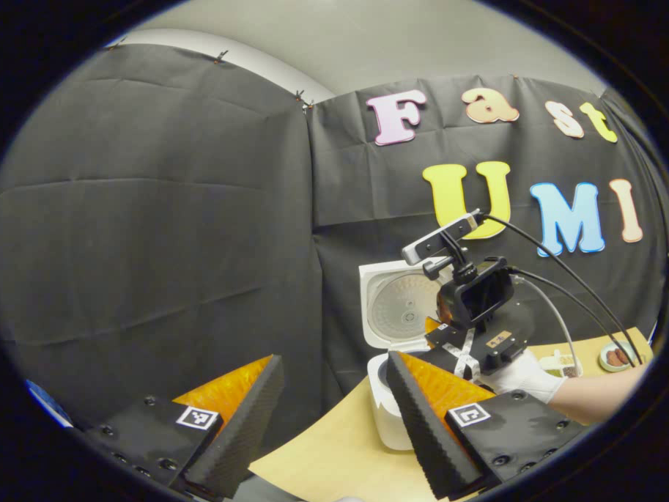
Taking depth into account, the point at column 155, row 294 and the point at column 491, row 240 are 1.10 m apart.
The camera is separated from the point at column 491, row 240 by 0.73 m.
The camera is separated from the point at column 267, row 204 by 0.85 m.
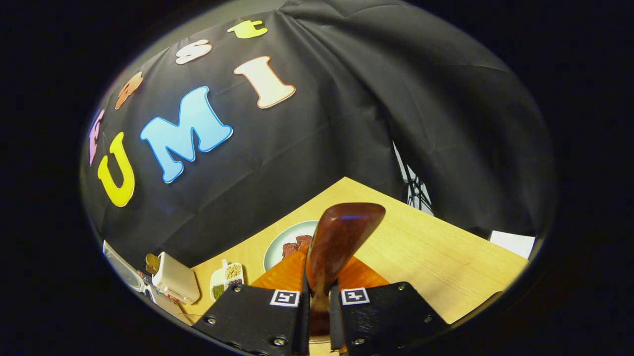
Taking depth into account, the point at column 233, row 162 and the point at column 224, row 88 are 0.36 m apart.
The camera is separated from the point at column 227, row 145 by 0.50 m.
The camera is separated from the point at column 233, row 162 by 0.52 m.
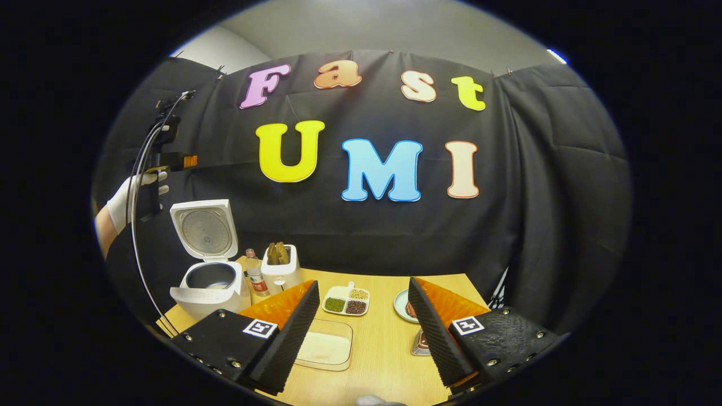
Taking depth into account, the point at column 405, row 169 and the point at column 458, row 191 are 0.28 m apart.
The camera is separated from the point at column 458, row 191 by 0.77 m.
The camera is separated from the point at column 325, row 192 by 0.79 m.
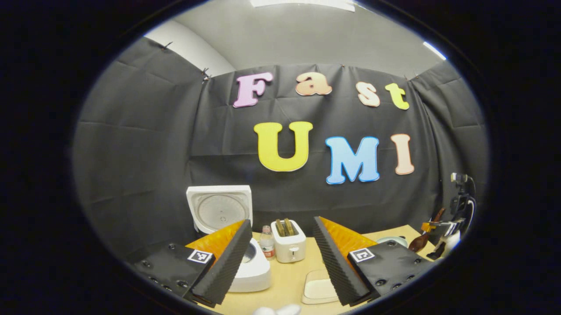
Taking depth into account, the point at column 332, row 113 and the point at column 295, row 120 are 0.24 m apart.
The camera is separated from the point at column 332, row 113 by 0.78 m.
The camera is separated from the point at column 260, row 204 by 0.82 m.
